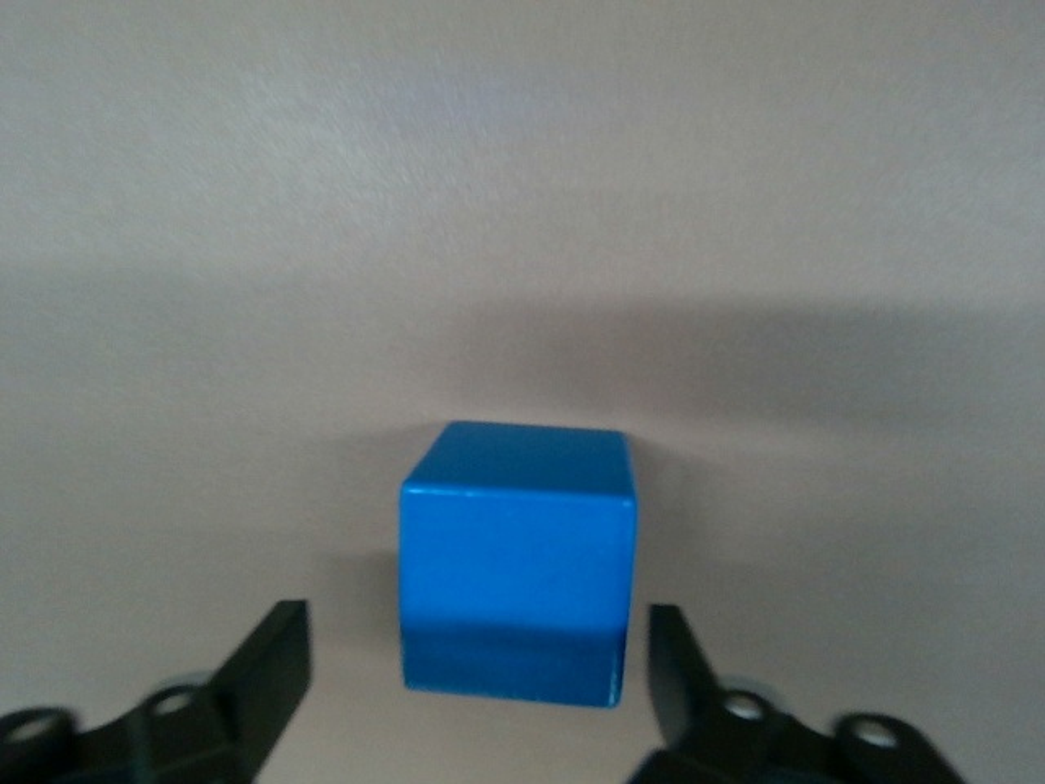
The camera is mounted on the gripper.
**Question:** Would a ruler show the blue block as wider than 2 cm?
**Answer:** yes

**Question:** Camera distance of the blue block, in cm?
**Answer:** approximately 12.8 cm

